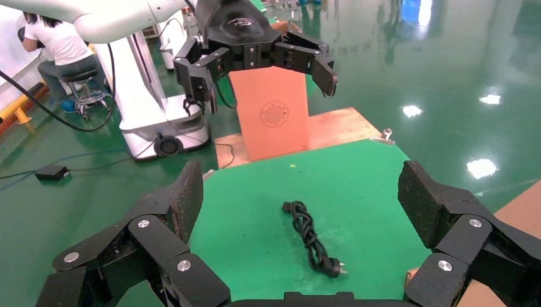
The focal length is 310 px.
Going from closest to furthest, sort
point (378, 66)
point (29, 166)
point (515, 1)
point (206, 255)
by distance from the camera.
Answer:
point (206, 255) < point (29, 166) < point (378, 66) < point (515, 1)

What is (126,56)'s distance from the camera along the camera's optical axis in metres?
1.982

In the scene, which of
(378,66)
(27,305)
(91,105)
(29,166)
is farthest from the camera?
(91,105)

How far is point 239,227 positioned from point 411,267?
363 millimetres

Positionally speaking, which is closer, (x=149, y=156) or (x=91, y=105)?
(x=149, y=156)

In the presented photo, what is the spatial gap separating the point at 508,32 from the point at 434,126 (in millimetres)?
2184

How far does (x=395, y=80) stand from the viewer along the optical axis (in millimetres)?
2693

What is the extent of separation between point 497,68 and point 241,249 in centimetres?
302.3

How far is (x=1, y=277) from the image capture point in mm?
1654

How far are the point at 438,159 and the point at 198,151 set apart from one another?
1657 mm

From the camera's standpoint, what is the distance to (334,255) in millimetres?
600

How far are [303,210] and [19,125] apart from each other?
12.030 feet

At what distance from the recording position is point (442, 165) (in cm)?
176.2

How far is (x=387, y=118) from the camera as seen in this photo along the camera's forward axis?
2227 millimetres

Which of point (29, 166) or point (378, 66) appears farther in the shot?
point (378, 66)

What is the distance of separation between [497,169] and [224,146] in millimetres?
1686

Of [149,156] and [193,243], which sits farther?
[149,156]

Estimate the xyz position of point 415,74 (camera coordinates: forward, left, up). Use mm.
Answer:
(2726, -1318, 715)

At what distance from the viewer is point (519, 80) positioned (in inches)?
95.22

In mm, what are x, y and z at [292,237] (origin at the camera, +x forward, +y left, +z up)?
(655, -48, -179)

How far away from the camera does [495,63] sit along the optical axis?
2696mm

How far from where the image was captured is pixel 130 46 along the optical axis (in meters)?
1.972

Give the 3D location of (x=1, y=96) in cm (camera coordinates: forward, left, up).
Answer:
(341.3, 289.7, 61.5)
